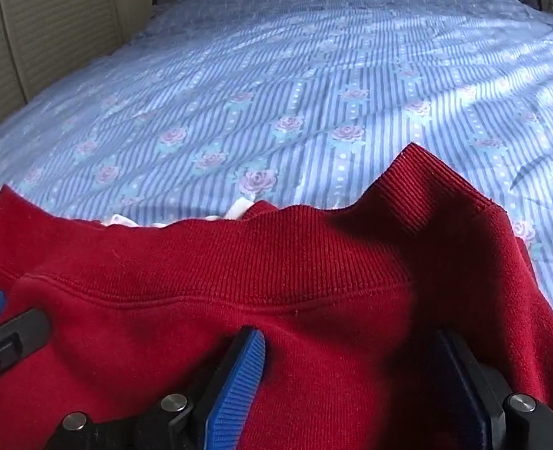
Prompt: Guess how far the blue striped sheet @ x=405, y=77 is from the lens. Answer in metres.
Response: ~0.320 meters.

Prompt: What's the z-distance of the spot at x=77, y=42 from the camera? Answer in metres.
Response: ~1.580 meters.

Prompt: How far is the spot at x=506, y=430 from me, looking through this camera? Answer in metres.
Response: ~0.057 meters.

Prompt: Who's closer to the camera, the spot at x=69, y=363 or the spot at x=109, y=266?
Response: The spot at x=69, y=363.

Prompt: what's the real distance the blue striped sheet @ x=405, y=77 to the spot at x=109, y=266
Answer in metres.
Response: ~0.309 meters.

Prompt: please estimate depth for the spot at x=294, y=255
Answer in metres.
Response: ~0.143 meters.

